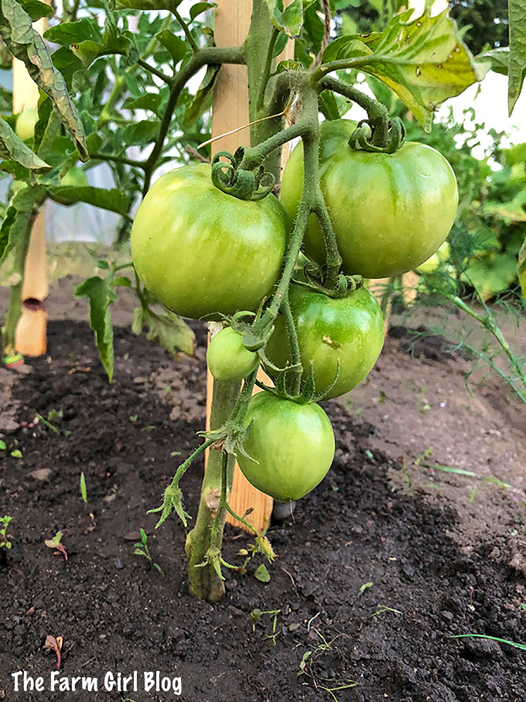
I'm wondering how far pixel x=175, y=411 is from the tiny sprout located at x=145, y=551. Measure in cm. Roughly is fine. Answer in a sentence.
The vector from the tiny sprout located at x=145, y=551 to pixel x=175, y=411 has a length of 21 cm.
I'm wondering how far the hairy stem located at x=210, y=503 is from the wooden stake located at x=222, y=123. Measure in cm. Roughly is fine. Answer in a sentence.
The vector from the wooden stake located at x=222, y=123 to the hairy stem located at x=210, y=503 has a length of 22 cm.
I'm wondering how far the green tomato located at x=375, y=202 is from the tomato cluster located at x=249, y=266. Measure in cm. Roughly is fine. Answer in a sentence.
The vector from the tomato cluster located at x=249, y=266 to the green tomato located at x=375, y=202 has a length of 6 cm.
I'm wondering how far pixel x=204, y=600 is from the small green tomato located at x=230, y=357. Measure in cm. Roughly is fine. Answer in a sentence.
The vector from the small green tomato located at x=230, y=357 to pixel x=204, y=600 has a length of 26 cm.
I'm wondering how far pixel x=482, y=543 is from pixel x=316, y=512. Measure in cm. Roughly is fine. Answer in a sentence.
The vector from pixel x=316, y=512 to pixel x=482, y=543 has a length of 12 cm.
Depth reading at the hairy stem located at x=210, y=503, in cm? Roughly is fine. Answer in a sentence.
Measured from the camera, the hairy stem located at x=210, y=503 is 48 cm away.
